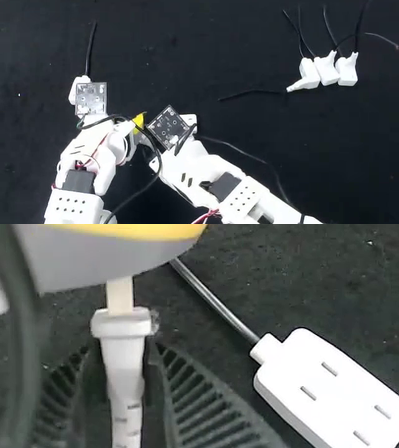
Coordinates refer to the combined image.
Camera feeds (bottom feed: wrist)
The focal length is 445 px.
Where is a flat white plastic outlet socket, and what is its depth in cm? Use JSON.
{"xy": [335, 398], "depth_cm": 15.3}
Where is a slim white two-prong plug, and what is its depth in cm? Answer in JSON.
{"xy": [119, 393], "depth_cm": 12.2}
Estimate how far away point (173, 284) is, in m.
0.196
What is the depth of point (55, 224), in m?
0.075
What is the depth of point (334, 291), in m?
0.193
